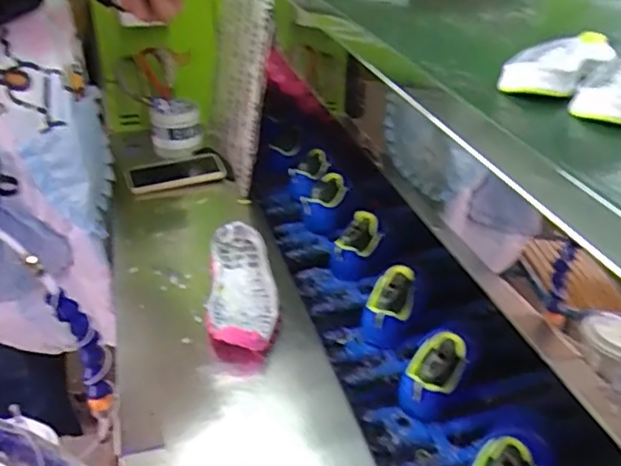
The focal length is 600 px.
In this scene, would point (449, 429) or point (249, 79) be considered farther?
point (249, 79)

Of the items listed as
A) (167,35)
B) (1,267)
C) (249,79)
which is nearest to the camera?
(1,267)

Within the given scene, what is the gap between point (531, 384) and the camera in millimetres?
759

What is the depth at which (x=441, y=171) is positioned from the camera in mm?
1116

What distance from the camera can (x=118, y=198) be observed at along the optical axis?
3.622ft

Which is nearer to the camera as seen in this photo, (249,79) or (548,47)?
(548,47)

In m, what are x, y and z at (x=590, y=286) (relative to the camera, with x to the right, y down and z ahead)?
(0.439, 0.084, 0.942)

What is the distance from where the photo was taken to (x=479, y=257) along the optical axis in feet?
4.140

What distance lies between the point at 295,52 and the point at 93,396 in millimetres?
895

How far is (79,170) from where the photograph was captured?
885mm

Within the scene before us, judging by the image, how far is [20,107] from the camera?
84.8 centimetres

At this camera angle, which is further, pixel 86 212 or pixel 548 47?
pixel 86 212

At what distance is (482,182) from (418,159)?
268 millimetres

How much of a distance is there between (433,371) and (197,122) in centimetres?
83.9

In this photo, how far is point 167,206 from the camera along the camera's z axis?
1152mm

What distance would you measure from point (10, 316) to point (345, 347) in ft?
1.794

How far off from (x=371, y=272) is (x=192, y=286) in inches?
10.71

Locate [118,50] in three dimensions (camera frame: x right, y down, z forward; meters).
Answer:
(-0.418, -0.396, 1.311)

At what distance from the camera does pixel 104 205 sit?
107.1cm

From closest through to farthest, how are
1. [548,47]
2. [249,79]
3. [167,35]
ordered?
[548,47] → [249,79] → [167,35]

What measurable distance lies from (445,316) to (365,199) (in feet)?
1.004

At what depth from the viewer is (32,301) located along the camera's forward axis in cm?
93.7

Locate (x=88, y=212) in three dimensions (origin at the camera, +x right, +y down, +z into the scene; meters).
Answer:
(-0.328, -0.030, 0.888)
